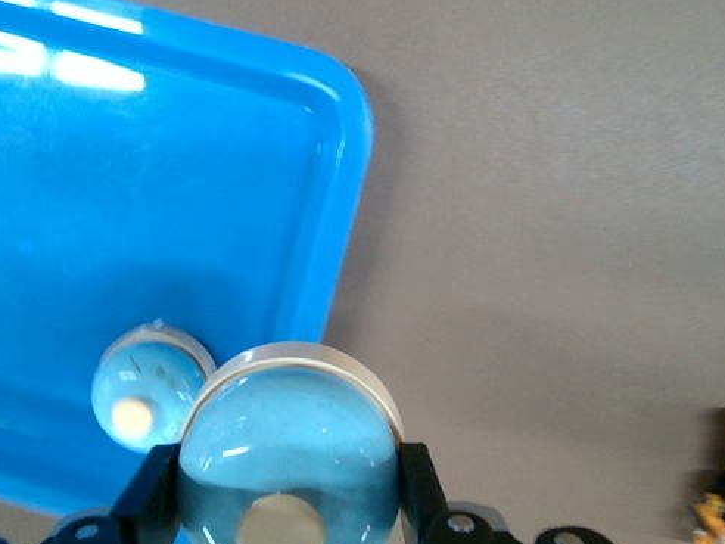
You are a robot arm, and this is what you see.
depth of point (414, 451)
Report lengths in cm. Format: JSON
Answer: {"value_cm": 14.8}
Looking at this photo, would you say point (93, 444) is nearer to the camera than the blue bell at (283, 488)? Format: JSON
Answer: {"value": false}
the depth at point (208, 301) in cm? Format: JSON
Answer: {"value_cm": 29.9}
Distance of point (2, 25) from the lens in cm? Format: JSON
Answer: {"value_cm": 26.7}
